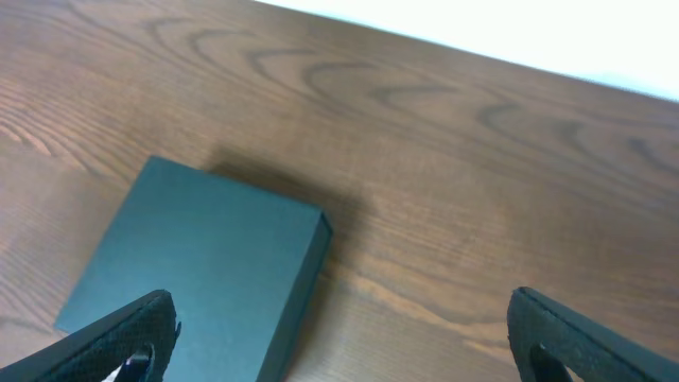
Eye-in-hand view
Question: How far are the fingers' ends from the box at (x=213, y=240)?
Answer: About 25.4 centimetres straight-line.

